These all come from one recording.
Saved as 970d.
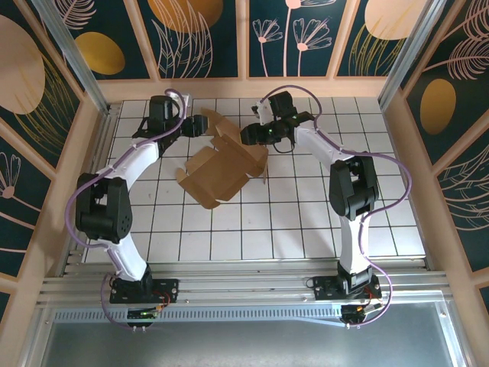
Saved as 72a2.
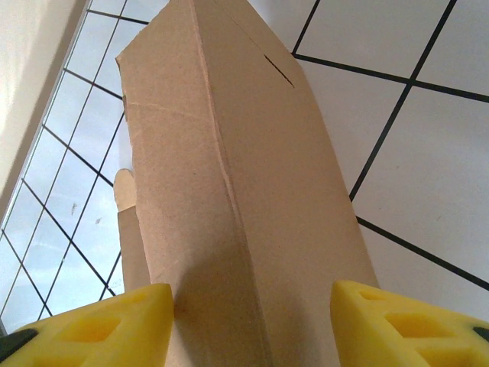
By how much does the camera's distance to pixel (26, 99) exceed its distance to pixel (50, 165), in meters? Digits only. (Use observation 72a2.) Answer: 0.092
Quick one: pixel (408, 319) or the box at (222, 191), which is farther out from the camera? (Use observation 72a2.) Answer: box at (222, 191)
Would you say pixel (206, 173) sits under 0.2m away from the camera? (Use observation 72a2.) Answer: Yes
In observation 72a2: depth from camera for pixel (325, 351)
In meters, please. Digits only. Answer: 0.097
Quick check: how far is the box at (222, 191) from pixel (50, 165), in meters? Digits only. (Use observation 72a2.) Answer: 0.480
